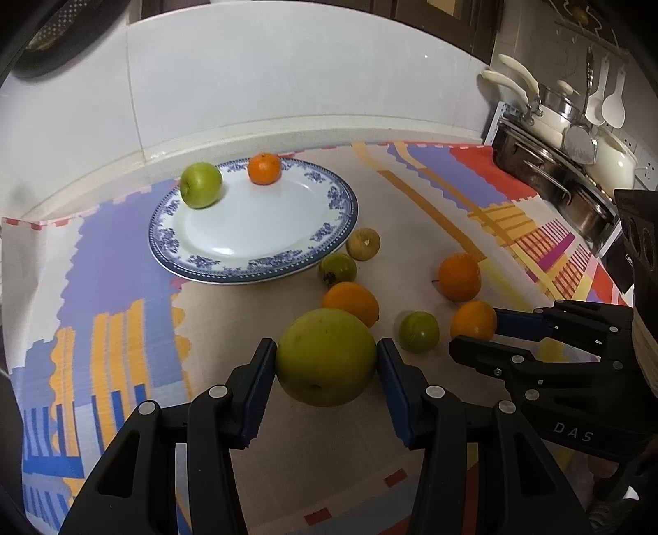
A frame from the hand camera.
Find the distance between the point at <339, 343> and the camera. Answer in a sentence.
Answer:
The camera sees the point at <339, 343> at a depth of 10 centimeters.
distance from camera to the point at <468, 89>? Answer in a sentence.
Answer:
The depth of the point at <468, 89> is 36 centimeters.
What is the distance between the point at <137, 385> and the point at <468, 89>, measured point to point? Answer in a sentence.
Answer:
Measured point to point, the point at <137, 385> and the point at <468, 89> are 69 centimeters apart.
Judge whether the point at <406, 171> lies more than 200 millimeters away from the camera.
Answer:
yes
